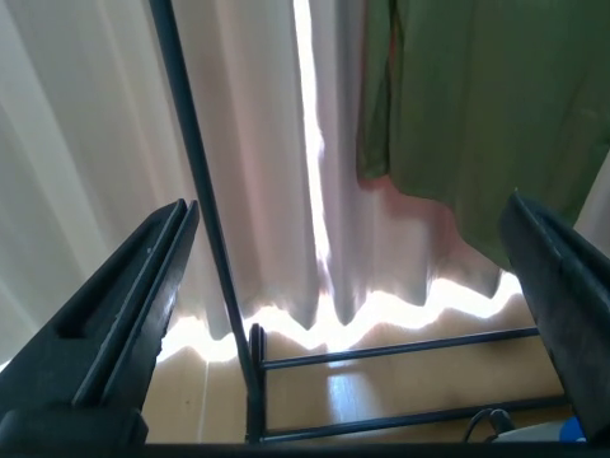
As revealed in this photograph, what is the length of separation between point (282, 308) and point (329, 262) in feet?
0.618

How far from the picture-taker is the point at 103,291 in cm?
12.0

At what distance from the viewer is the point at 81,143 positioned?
0.659 m

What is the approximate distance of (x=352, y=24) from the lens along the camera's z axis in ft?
1.940

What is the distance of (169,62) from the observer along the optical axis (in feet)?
1.495

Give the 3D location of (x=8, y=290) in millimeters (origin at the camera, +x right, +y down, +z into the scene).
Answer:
(-577, 120, 819)

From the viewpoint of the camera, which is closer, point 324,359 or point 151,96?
point 151,96

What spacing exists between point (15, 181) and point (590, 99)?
83.1 cm

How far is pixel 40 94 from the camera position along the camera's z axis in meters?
0.605

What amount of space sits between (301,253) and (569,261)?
0.722 m

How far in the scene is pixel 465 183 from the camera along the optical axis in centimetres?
57.8

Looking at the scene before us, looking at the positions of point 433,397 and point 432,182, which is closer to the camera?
point 432,182

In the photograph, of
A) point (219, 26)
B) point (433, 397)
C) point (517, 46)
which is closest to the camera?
point (517, 46)

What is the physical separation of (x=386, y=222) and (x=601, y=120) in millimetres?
476

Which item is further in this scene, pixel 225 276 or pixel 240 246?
pixel 240 246

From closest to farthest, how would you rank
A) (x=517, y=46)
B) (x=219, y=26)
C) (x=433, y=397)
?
(x=517, y=46)
(x=219, y=26)
(x=433, y=397)

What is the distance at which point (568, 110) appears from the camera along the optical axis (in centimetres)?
41.4

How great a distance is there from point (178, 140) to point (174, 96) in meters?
0.196

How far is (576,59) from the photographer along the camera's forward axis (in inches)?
15.45

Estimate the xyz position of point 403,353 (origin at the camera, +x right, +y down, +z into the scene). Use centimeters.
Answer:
(21.6, 27.2, 91.0)

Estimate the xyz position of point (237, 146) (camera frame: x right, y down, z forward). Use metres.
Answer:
(-0.120, -0.146, 0.740)

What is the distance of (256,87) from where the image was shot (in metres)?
0.659

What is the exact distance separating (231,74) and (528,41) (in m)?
0.424
